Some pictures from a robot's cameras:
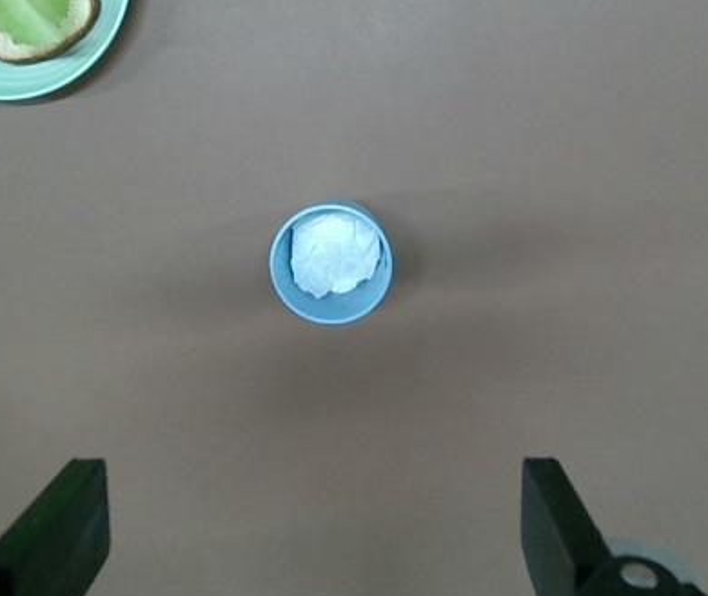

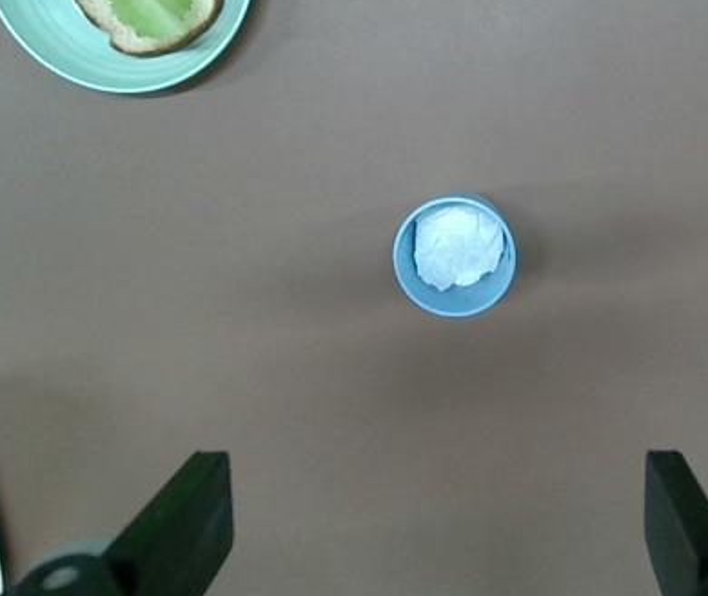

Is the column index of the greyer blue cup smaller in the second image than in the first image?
No.
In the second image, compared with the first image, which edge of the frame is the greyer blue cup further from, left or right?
Left.
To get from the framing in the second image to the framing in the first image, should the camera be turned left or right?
Right.
